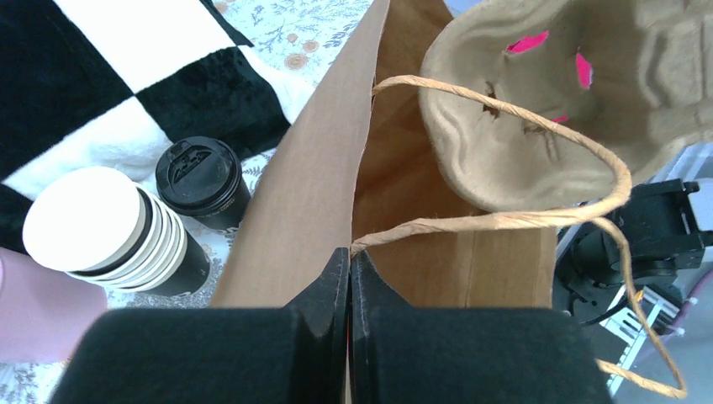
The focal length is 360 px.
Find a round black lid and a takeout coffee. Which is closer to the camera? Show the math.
Round black lid: pixel (199, 164), depth ≈ 37.7 cm
Takeout coffee: pixel (105, 235), depth ≈ 27.7 cm
Comparison: 27.7 < 37.7
Closer: takeout coffee
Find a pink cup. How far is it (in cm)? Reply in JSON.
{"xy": [53, 305], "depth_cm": 36.2}
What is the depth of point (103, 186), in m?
0.292
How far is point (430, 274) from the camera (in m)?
0.214
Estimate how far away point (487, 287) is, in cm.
20.0
